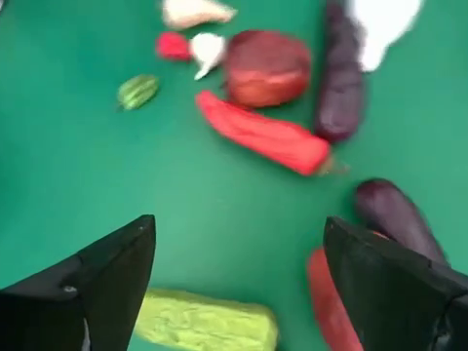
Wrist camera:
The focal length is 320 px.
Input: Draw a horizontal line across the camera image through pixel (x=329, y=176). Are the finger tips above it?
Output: No.
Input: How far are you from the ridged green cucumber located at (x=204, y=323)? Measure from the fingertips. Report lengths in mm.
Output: It measures 143 mm.
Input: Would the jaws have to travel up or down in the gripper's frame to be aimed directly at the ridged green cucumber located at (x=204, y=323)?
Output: It's down in the gripper's frame.
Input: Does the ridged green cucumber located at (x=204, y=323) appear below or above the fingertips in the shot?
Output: The ridged green cucumber located at (x=204, y=323) appears below the fingertips in the shot.
